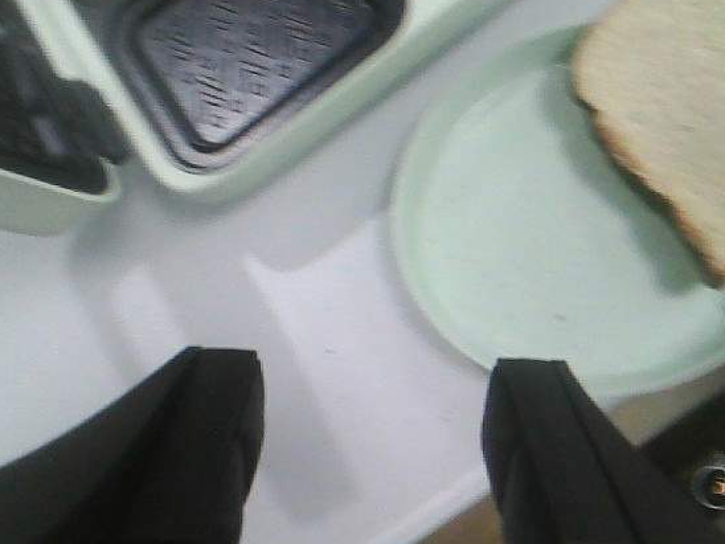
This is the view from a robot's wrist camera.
The z-distance from the camera to pixel 622,123 is 11.5 inches.
The estimated distance from pixel 622,123 to pixel 666,309 is 3.4 inches.
Out of pixel 666,309 and pixel 94,441, the one further from the camera is pixel 666,309.
From where the picture was taken, pixel 144,261 is about 14.6 inches away.
In camera coordinates, pixel 652,216 has a depth of 12.0 inches.
The real-world distance between pixel 424,417 and pixel 144,261 is approximately 7.1 inches.
